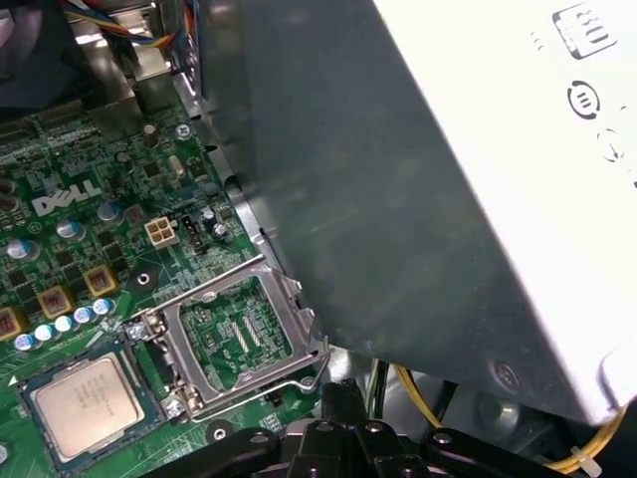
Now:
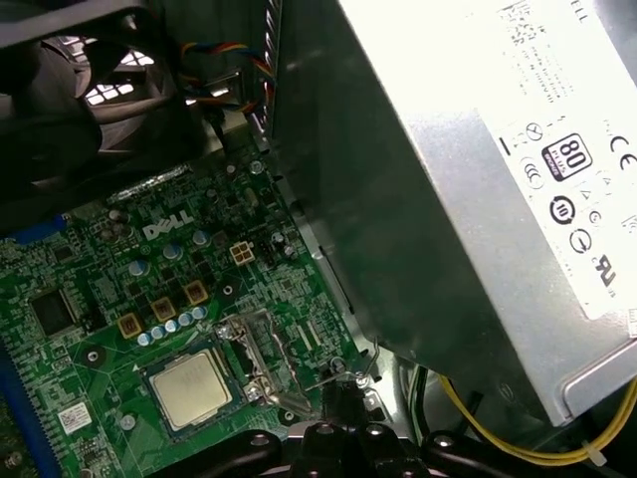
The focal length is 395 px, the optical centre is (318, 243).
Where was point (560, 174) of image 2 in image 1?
[578, 51]
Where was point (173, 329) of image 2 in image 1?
[67, 327]
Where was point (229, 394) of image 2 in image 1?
[141, 411]
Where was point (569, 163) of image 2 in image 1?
[589, 38]
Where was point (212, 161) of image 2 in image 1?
[124, 118]
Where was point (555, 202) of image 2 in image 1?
[574, 89]
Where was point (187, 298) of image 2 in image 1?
[88, 288]
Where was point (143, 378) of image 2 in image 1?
[23, 394]
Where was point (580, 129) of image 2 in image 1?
out of view
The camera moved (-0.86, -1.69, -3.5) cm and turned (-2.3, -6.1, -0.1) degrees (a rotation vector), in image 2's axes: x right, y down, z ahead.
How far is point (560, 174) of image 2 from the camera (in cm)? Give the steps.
Match in image 1: (578, 51)
Lens distortion: small
Corrected for the turn = (578, 51) rotated by (2.3, 6.1, 0.1) degrees = (650, 14)
Disparity in y = 14 - 174 = -160 px
Pixels from centre = 14 - 243 = -229 px
Depth = (focal length · move down - pixels from centre · move ahead) / disparity = (395 · (-1.69) - (-229) · (-3.5)) / (-160) = (-667.55 - 801.5) / (-160) = -1469.05 / (-160) = 9.2 cm
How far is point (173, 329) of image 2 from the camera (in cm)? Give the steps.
Match in image 1: (67, 327)
Lens distortion: small
Corrected for the turn = (67, 327) rotated by (2.3, 6.1, 0.1) degrees = (124, 306)
Disparity in x = 124 - 173 = -49 px
Pixels from centre = 124 - 318 = -194 px
Depth = (focal length · move right - pixels from centre · move ahead) / disparity = (395 · (-0.86) - (-194) · (-3.5)) / (-49) = (-339.7 - 679) / (-49) = -1018.7 / (-49) = 20.8 cm
